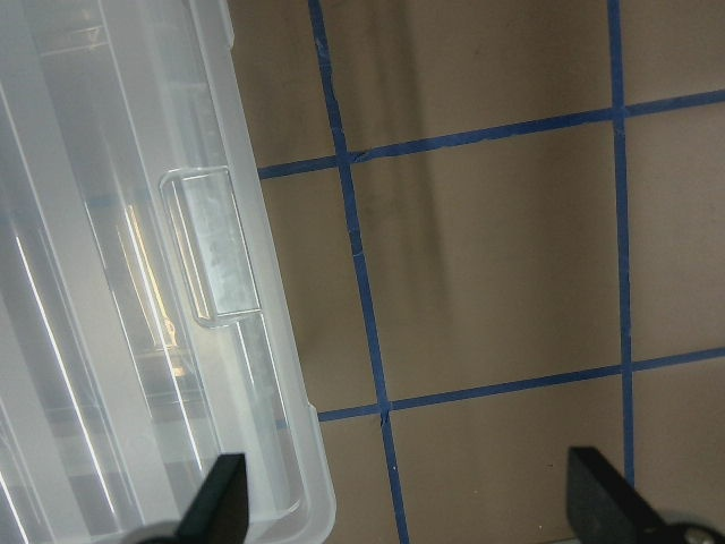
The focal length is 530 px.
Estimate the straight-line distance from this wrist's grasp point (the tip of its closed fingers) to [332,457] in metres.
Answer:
0.388

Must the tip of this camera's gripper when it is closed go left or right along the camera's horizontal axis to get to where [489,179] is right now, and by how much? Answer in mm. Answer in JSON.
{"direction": "right", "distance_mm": 97}

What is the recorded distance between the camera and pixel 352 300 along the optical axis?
482 mm

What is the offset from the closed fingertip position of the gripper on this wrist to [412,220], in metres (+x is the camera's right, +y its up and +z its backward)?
(0.031, 0.103, -0.304)

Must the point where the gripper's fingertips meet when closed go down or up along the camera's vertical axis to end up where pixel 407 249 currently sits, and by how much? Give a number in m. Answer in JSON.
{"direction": "up", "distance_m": 0.077}

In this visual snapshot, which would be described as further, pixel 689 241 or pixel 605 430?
pixel 605 430

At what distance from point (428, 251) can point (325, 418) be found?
0.192 m

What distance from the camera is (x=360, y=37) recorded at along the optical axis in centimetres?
42.4

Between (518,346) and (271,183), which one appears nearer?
(271,183)

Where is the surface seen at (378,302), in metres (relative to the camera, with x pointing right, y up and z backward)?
(0.013, -0.027, -0.483)

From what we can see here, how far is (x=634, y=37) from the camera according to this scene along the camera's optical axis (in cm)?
42.9

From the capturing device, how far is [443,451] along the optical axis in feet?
1.726

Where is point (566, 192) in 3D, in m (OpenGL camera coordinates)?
(0.177, 0.070, -0.461)

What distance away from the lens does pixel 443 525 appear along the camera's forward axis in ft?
1.803

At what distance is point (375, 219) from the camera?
0.463m

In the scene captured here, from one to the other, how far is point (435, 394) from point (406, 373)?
37mm

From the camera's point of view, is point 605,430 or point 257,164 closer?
point 257,164

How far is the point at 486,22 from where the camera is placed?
0.424 m

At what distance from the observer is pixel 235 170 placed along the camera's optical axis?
0.964 feet

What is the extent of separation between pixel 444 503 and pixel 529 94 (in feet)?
1.326

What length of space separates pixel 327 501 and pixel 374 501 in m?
0.194

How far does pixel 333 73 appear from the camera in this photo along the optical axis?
1.412ft

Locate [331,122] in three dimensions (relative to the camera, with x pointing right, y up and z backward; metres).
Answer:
(-0.028, 0.125, -0.441)

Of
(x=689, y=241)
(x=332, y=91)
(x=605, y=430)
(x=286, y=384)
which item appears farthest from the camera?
(x=605, y=430)

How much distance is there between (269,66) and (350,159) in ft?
0.325

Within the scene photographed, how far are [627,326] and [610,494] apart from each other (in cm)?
42.2

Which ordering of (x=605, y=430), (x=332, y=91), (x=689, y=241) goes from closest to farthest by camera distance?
(x=332, y=91) < (x=689, y=241) < (x=605, y=430)
